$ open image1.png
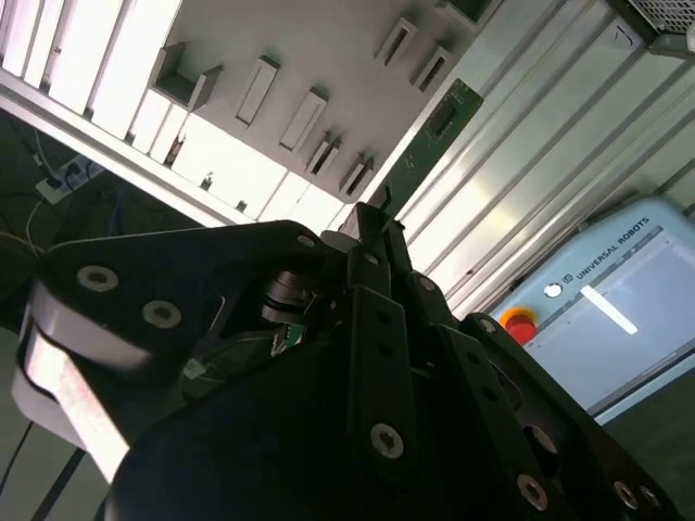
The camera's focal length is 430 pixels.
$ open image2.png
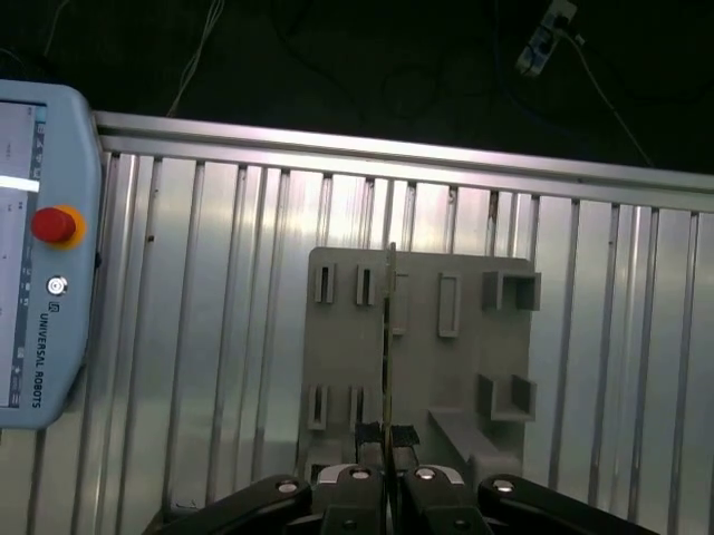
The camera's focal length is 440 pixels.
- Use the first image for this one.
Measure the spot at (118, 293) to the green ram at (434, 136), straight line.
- 12.4 centimetres
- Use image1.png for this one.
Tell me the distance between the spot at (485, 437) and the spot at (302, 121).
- 33.6 centimetres
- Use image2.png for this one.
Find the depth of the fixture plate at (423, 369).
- 40.5 centimetres
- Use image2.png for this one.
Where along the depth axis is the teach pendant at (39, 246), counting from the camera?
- 37.0 centimetres
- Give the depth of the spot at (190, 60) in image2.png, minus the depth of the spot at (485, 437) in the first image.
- 117.1 centimetres
